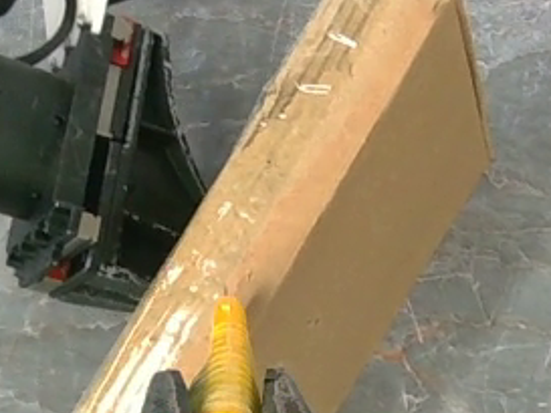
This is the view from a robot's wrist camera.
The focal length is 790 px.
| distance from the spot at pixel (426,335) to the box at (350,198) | 121 millimeters. |
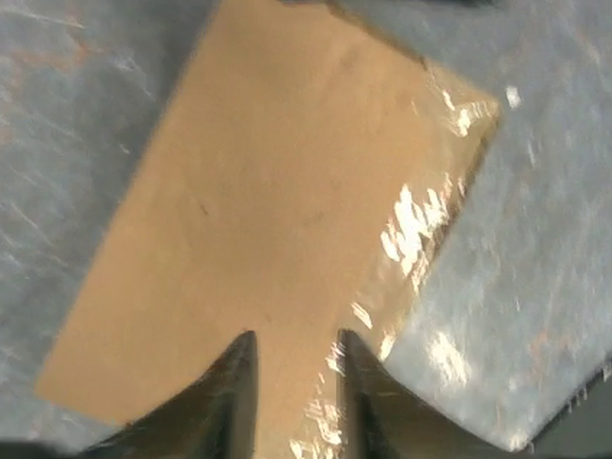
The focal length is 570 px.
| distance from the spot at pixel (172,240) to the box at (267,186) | 45 millimeters. |
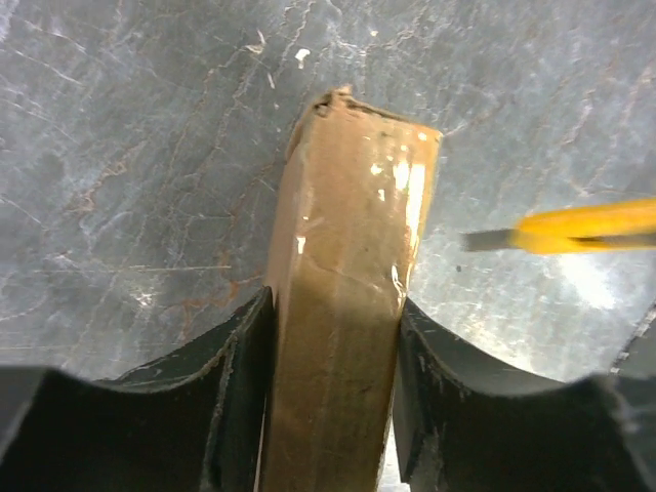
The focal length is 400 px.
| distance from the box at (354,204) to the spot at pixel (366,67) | 151 millimeters. |
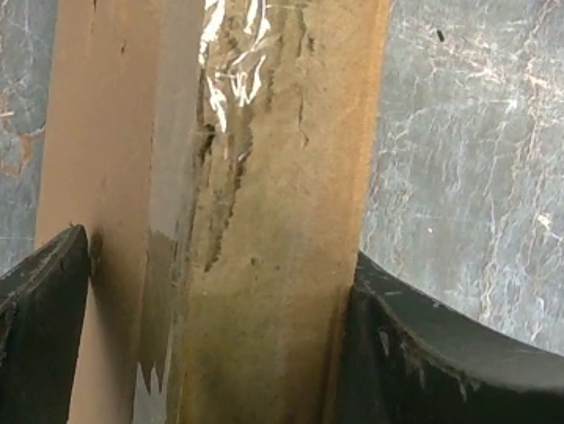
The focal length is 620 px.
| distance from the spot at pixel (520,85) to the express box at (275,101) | 145 millimeters. |
